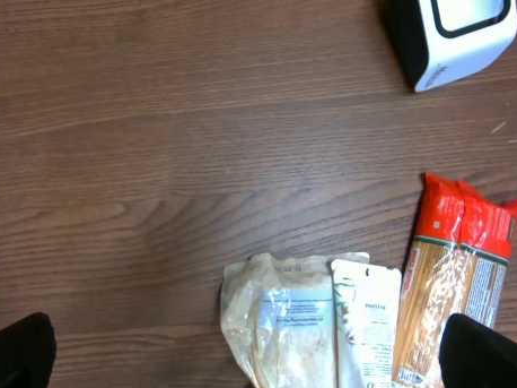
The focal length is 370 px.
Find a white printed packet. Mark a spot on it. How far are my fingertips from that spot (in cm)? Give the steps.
Where the fingertips would meet: pixel (238, 334), depth ≈ 9.5 cm
White printed packet: pixel (367, 283), depth ≈ 33.7 cm
Ahead = object depth − fingertip depth = 33.7 − 9.5 = 24.2 cm
Right of the fingertips ≈ 11.6 cm
Down from the fingertips ≈ 3.8 cm
Distance = √(ahead² + right² + down²) = √(24.2² + 11.6² + 3.8²) = 27.1 cm
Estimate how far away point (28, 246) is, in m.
0.364
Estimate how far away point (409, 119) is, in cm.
38.2
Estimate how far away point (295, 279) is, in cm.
33.8
